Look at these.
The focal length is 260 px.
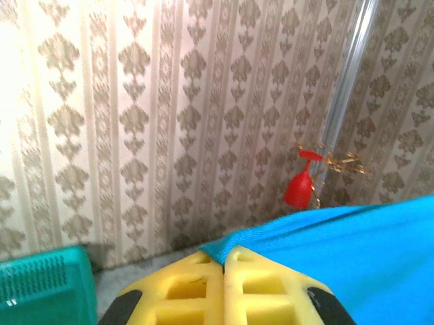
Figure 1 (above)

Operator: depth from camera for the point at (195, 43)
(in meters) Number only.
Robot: 0.618
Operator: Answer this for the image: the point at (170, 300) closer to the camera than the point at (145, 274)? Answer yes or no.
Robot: yes
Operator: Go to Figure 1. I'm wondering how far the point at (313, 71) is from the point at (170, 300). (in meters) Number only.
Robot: 0.903
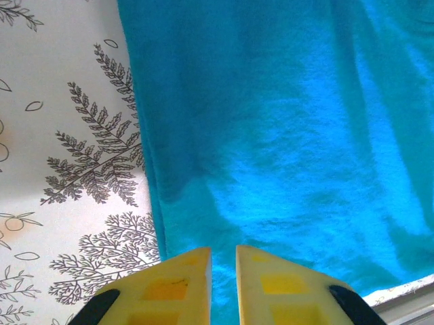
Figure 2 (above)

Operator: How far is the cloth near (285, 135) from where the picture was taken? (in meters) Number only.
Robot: 0.129
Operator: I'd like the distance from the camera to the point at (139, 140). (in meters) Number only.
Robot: 0.120
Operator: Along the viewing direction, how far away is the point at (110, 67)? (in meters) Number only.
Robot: 0.107
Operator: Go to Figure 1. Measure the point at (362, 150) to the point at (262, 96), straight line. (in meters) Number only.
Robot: 0.411
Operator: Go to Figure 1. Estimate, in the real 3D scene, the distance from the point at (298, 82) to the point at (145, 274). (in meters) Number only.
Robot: 0.735
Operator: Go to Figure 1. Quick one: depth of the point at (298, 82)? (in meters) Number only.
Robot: 0.830
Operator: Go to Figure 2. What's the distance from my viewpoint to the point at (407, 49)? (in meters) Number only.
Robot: 0.137
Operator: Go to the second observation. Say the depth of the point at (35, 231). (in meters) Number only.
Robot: 0.119
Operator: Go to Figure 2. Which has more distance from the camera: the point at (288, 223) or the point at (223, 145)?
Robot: point at (288, 223)
